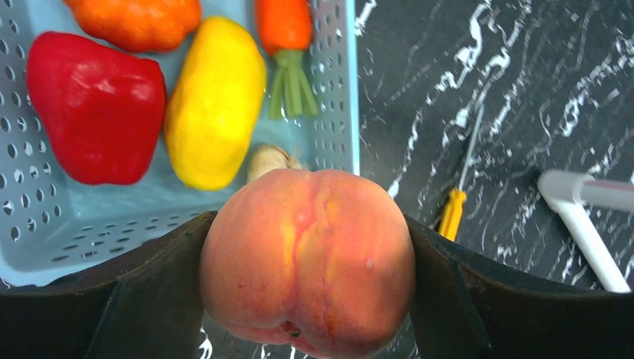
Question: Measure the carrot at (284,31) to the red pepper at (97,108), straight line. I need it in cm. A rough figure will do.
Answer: The distance is about 13 centimeters.

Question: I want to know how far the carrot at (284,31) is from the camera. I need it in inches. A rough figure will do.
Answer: Its depth is about 9 inches.

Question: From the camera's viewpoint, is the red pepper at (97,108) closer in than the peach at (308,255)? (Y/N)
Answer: N

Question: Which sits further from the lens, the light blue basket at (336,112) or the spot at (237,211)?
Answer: The more distant is the light blue basket at (336,112).

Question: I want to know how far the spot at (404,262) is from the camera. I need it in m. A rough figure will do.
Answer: Roughly 0.10 meters from the viewpoint.

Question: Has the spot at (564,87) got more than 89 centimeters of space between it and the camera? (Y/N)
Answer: N

